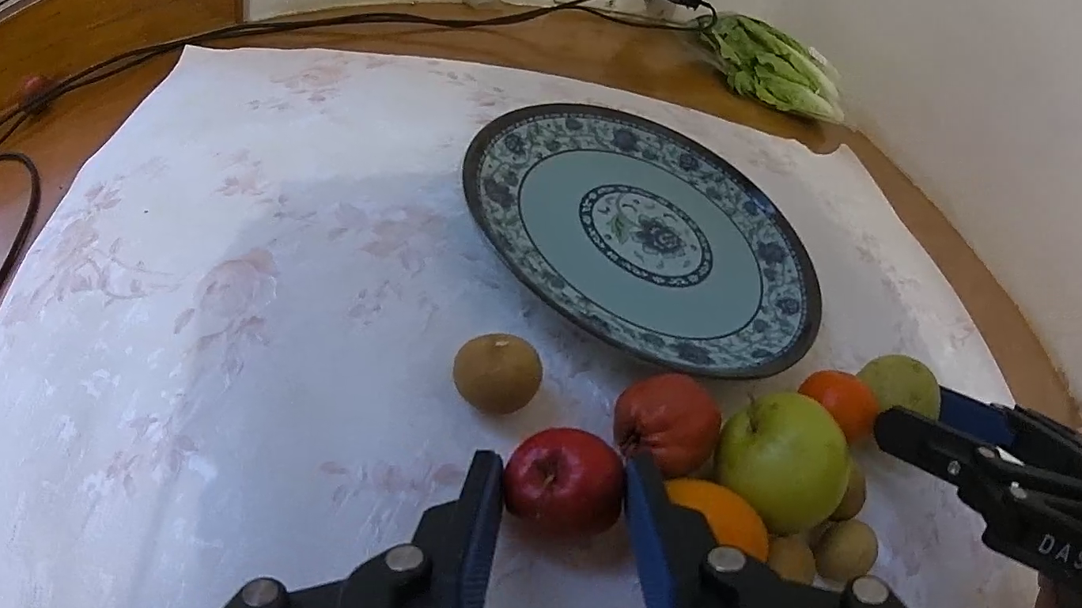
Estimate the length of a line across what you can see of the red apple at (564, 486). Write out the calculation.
Physical size ≈ 2.7 cm
Endpoints: (564, 428), (564, 537)
Size in pixels = 537 - 428 = 109 px
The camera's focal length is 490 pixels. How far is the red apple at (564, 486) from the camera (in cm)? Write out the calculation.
Distance = focal length * physical size / size in pixels = 490 * 2.7 / 109 = 12.1 cm
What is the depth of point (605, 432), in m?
0.15
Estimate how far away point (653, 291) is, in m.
0.20
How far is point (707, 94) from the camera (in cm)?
41.2
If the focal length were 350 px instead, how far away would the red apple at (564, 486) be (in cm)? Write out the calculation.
Distance = focal length * physical size / size in pixels = 350 * 2.7 / 109 = 8.7 cm
